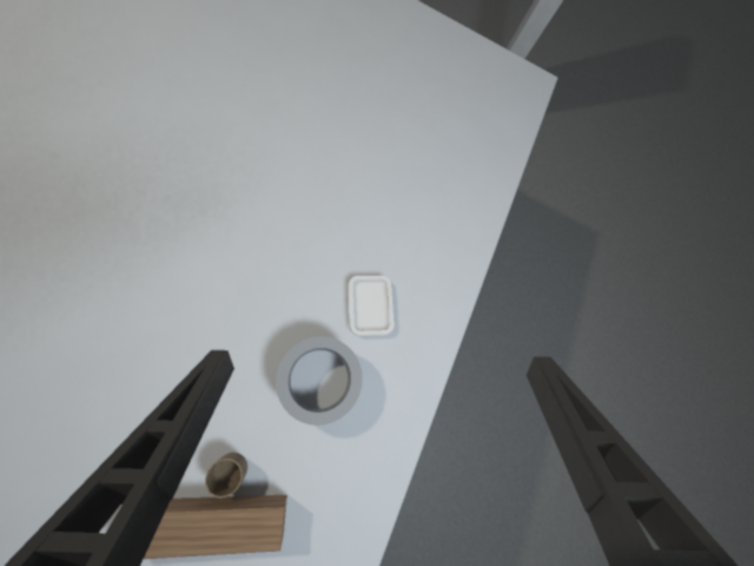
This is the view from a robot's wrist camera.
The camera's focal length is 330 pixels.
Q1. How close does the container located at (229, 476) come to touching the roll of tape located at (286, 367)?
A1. 7.4 centimetres

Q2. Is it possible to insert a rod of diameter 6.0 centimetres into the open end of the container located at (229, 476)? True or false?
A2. false

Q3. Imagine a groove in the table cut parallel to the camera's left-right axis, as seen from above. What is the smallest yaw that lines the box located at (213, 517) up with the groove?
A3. 1 degree

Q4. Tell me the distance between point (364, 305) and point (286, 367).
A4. 14.0 centimetres

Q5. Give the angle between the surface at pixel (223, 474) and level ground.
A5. 0 degrees

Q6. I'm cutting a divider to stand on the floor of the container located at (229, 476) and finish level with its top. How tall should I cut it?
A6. 2.7 centimetres

